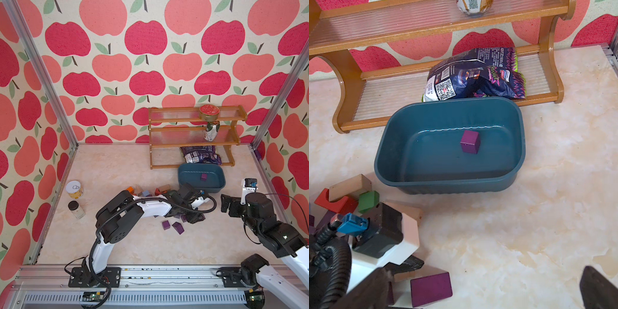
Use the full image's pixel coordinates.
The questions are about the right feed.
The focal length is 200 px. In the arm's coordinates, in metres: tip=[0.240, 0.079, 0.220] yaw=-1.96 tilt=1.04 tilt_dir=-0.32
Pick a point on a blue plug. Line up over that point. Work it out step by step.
Blue plug: pixel (352, 224)
Where the gripper would land: (501, 295)
Error right in the image ≈ -0.130 m
Error up in the image ≈ 0.047 m
Image right, in the arm's axes = (cos(yaw), sin(yaw)) = (cos(-1.96), sin(-1.96)) = (-0.379, -0.925)
Image up, in the arm's axes = (-sin(yaw), cos(yaw)) = (0.925, -0.379)
Move = error right * image right + error up * image up = -0.130 * (-0.379, -0.925) + 0.047 * (0.925, -0.379) = (0.093, 0.102) m
Goal = tip + move = (0.240, 0.079) + (0.093, 0.102) = (0.333, 0.181) m
Length of the move = sqrt(0.093^2 + 0.102^2) = 0.138 m
Lined up already (within 0.02 m)? 0.138 >= 0.02, so no
